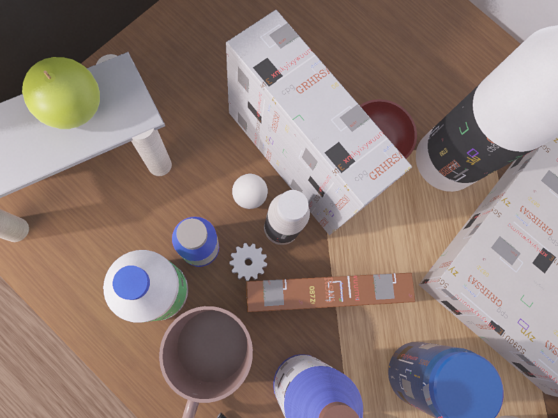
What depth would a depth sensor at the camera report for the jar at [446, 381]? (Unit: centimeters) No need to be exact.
43 cm

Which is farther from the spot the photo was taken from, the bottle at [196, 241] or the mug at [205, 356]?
the mug

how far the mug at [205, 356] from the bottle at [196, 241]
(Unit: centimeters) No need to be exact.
16 cm

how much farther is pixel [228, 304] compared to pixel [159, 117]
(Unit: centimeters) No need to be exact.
9 cm

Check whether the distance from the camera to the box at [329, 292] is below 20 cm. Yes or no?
no

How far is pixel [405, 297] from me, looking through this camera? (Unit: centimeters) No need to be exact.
53 cm

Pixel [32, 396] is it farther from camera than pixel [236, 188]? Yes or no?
yes

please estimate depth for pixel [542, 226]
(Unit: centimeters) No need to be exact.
55 cm

